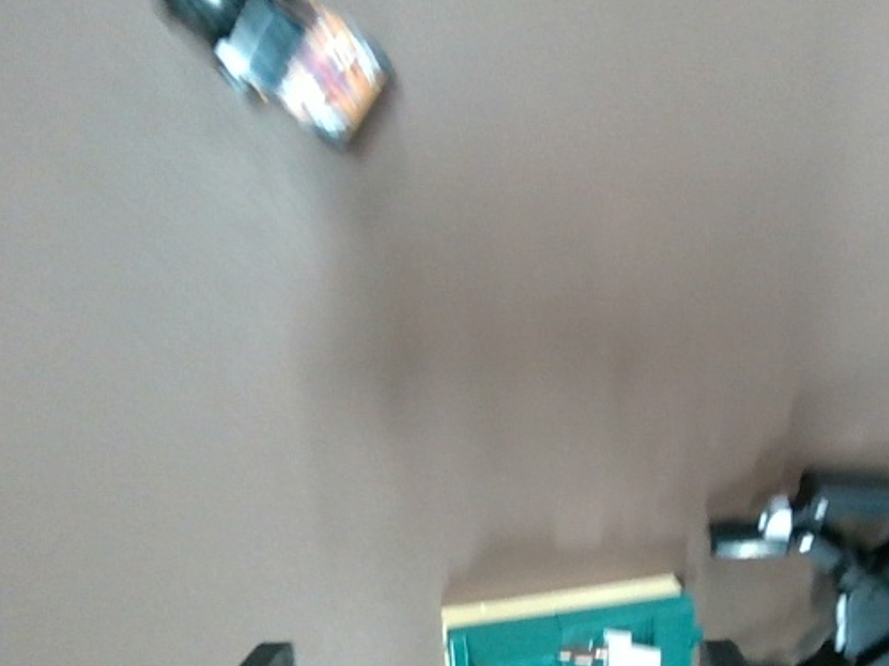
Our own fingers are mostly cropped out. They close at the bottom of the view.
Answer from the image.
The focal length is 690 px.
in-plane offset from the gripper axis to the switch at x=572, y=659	Right by 1.0 inches, then down by 2.8 inches.
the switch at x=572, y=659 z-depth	12.4 inches.
